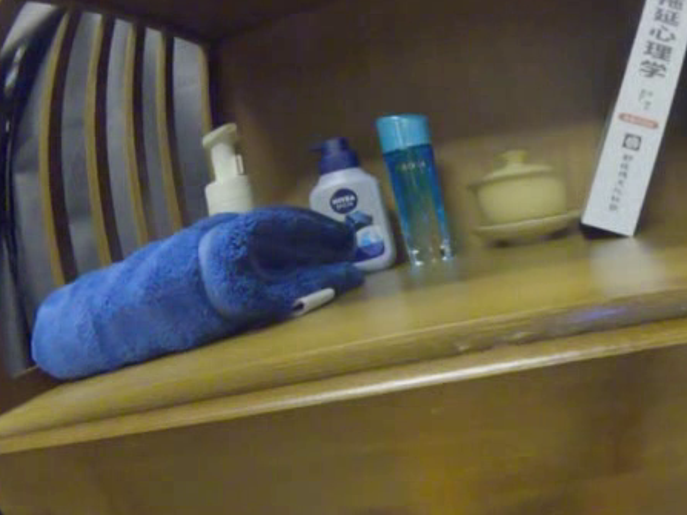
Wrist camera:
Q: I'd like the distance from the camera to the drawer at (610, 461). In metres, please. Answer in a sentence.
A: Looking through the camera, the drawer at (610, 461) is about 0.101 meters away.
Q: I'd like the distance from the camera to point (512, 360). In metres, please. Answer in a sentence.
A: Looking through the camera, point (512, 360) is about 0.112 meters away.
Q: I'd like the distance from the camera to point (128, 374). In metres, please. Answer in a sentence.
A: Looking through the camera, point (128, 374) is about 0.218 meters away.
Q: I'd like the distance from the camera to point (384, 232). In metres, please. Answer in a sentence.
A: Looking through the camera, point (384, 232) is about 0.438 meters away.
